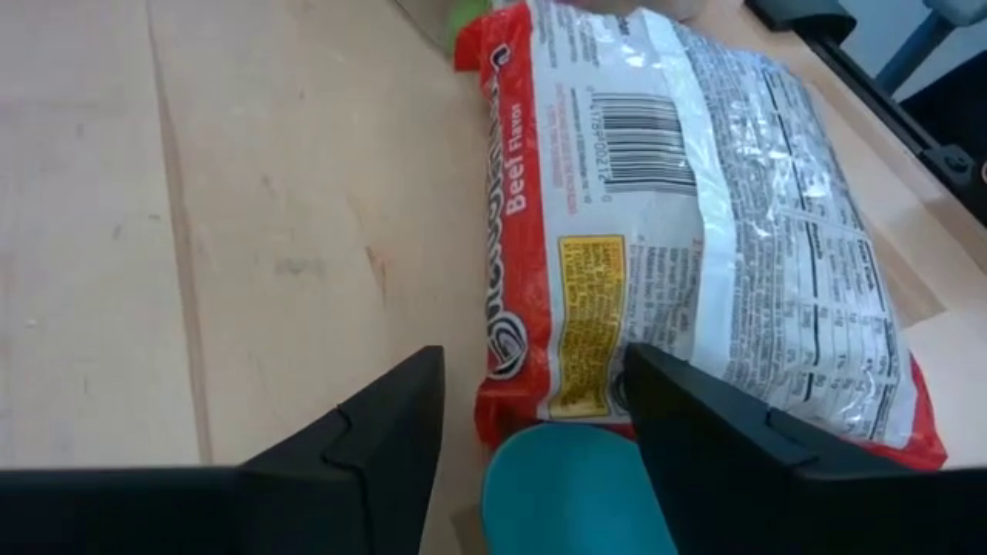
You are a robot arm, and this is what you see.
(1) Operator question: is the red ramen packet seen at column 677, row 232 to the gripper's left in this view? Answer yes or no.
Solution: no
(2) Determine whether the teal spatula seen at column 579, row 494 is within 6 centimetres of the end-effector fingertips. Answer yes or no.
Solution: yes
